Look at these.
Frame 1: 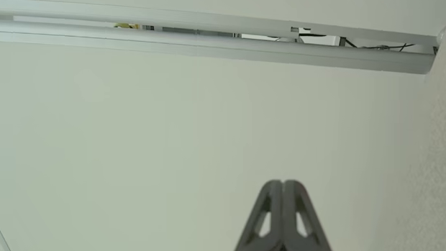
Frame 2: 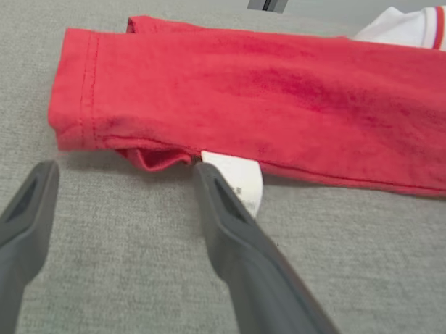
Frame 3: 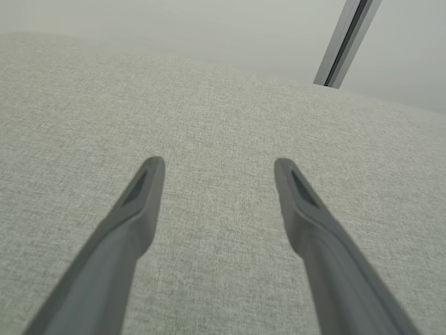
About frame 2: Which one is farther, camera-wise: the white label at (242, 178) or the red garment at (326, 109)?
The red garment.
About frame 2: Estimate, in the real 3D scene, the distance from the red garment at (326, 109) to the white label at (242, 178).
6.7 cm.
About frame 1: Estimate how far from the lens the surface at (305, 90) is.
69.7 cm.
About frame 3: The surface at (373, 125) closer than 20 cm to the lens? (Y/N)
N.
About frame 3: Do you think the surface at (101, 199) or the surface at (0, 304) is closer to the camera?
The surface at (0, 304).
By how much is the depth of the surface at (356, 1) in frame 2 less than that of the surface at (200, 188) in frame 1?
16.0 cm.
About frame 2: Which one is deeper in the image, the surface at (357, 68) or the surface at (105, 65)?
The surface at (357, 68).
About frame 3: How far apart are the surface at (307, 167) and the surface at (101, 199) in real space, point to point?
15.8 cm.
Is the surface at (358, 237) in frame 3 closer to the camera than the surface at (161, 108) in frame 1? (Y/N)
Y.
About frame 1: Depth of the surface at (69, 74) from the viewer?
79.2 cm.
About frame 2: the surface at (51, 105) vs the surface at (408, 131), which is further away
The surface at (408, 131).
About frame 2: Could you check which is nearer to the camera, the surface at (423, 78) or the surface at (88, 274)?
The surface at (88, 274).
